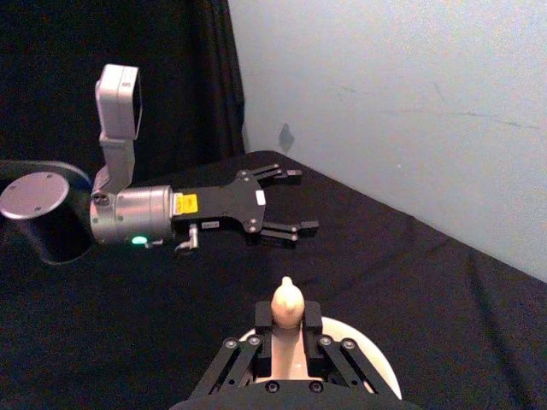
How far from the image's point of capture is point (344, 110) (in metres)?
0.612

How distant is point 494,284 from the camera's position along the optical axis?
0.397 meters

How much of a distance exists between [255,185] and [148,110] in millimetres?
637

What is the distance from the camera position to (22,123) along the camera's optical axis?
768mm

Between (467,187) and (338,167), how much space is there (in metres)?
0.268

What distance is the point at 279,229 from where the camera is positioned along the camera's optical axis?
33.6cm

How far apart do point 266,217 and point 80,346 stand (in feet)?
1.070

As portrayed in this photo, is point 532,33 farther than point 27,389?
Yes

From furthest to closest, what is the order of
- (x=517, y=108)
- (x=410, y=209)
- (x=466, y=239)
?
(x=410, y=209) → (x=466, y=239) → (x=517, y=108)

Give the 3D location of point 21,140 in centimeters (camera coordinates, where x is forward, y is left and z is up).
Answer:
(77.9, 58.4, 15.2)

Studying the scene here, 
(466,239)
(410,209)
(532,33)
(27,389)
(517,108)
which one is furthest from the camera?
(410,209)

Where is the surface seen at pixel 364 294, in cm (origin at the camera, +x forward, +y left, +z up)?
(40.3, -11.1, -10.7)

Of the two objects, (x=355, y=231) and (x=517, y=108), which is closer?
(x=517, y=108)

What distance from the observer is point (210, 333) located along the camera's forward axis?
1.206ft

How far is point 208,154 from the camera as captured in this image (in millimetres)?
998

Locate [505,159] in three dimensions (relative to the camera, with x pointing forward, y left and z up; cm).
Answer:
(40.0, -28.1, 5.5)

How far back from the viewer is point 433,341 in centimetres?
33.9

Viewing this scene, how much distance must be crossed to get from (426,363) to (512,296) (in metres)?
0.148

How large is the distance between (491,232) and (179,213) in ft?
1.308

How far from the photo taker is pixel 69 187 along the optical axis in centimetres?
31.5

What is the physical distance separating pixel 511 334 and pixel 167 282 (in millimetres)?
398

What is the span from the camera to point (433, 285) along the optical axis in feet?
1.331

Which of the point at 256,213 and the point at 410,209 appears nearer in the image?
the point at 256,213
